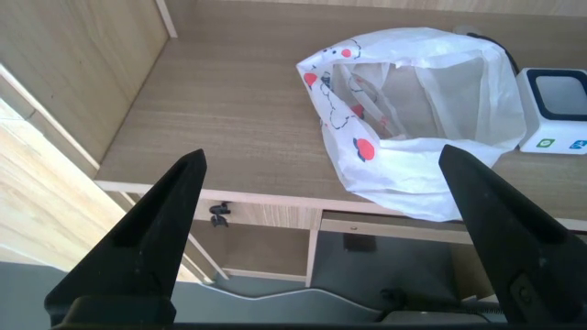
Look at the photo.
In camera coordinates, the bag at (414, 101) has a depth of 477 mm.
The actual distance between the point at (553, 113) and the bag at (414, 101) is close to 178 mm.
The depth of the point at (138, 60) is 483 mm.
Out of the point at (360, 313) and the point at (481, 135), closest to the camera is the point at (481, 135).
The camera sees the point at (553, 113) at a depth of 397 mm.
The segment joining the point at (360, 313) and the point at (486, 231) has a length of 951 mm.
